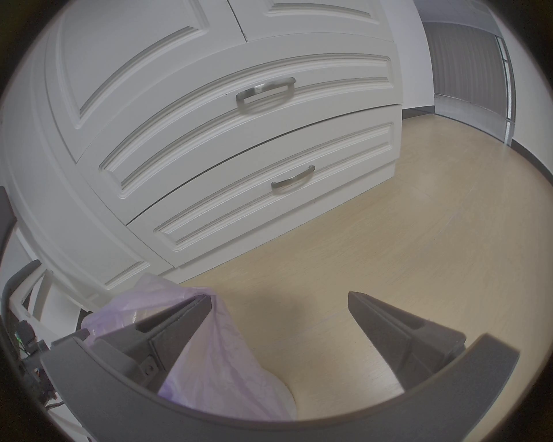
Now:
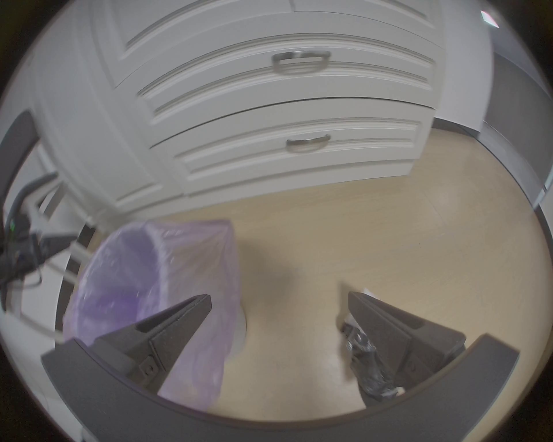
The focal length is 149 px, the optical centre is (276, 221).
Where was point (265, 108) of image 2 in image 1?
[240, 155]
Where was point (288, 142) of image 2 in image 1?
[272, 185]
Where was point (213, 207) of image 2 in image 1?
[210, 272]
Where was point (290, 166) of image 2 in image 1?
[281, 208]
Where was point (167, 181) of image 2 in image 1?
[153, 256]
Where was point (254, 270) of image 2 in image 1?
[279, 335]
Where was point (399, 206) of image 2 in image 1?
[400, 211]
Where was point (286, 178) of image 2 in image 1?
[280, 222]
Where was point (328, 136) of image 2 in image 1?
[312, 167]
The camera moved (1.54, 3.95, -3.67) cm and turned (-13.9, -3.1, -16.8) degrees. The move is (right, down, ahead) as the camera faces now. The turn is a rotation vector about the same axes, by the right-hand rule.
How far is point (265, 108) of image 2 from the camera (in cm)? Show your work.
Match in image 1: (240, 155)
Lens distortion: too large to triangulate
Depth by eye ≈ 26.2 cm
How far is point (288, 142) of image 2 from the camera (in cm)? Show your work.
Match in image 1: (272, 185)
Lens distortion: too large to triangulate
Depth by eye ≈ 32.6 cm
